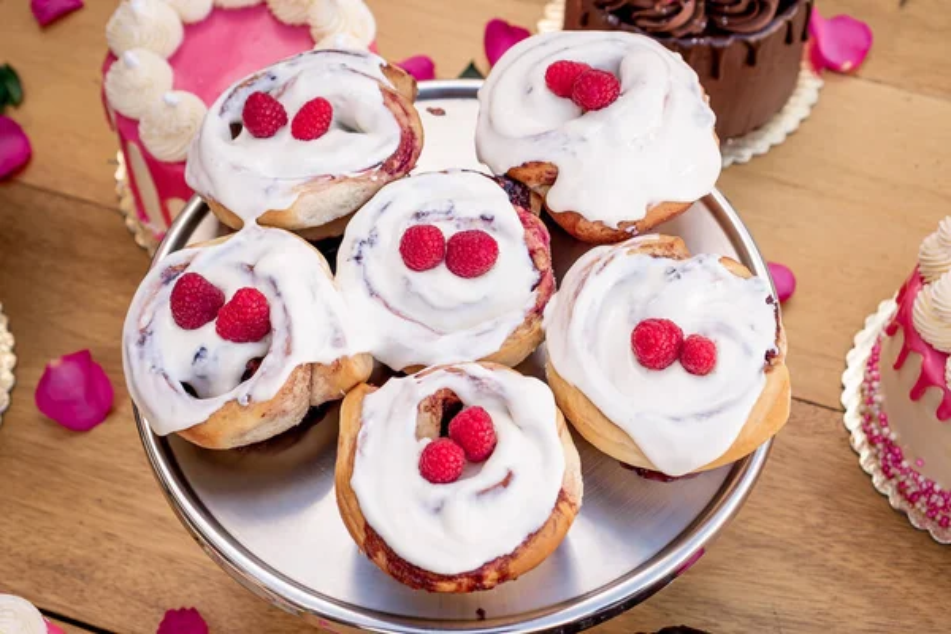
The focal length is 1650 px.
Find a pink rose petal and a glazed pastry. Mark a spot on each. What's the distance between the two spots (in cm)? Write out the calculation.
Pink rose petal: at (75, 392), depth: about 85.1 cm
Glazed pastry: at (240, 338), depth: about 67.6 cm
Gap in the image plane: about 11.4 cm
Depth gap = 85.1 - 67.6 = 17.5 cm
Distance = sqrt(gap in the image plane^2 + depth gap^2) = sqrt(11.4^2 + 17.5^2) = 20.9 cm
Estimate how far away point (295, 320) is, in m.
0.676
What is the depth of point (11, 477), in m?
0.851
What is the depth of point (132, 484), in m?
0.851
